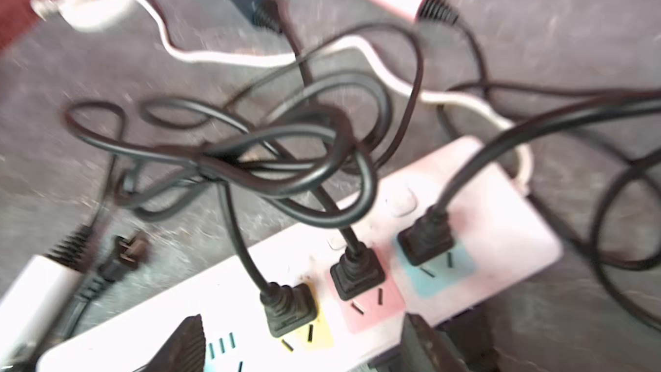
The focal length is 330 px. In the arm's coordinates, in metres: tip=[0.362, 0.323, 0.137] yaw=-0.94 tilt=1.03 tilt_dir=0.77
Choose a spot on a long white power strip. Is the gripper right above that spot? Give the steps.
Long white power strip: at (262, 370)
Going straight down, the gripper lands at: (345, 351)
Gap right in the picture ≈ -0.046 m
Gap up in the picture ≈ -0.009 m
Picture right, in the arm's axes = (cos(yaw), sin(yaw)) = (cos(-0.94), sin(-0.94)) = (0.590, -0.808)
Picture up, in the arm's axes = (-sin(yaw), cos(yaw)) = (0.808, 0.590)
Move = gap right * picture right + gap up * picture up = -0.046 * (0.590, -0.808) + (-0.009) * (0.808, 0.590) = (-0.034, 0.032) m
Target = tip + move = (0.362, 0.323) + (-0.034, 0.032) = (0.328, 0.355) m
Distance to move = sqrt((-0.034)^2 + 0.032^2) = 0.047 m
Lined up (within 0.02 m)? 0.047 >= 0.02, so no
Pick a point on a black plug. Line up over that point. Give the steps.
Black plug: at (428, 239)
Going straight down, the gripper lands at: (345, 351)
Gap right in the picture ≈ 0.047 m
Gap up in the picture ≈ 0.044 m
Picture right, in the arm's axes = (cos(yaw), sin(yaw)) = (cos(-0.94), sin(-0.94)) = (0.590, -0.808)
Picture up, in the arm's axes = (-sin(yaw), cos(yaw)) = (0.808, 0.590)
Move = gap right * picture right + gap up * picture up = 0.047 * (0.590, -0.808) + 0.044 * (0.808, 0.590) = (0.063, -0.012) m
Target = tip + move = (0.362, 0.323) + (0.063, -0.012) = (0.425, 0.311) m
Distance to move = sqrt(0.063^2 + (-0.012)^2) = 0.064 m
Lined up to begin with (within 0.02 m)? 0.064 >= 0.02, so no
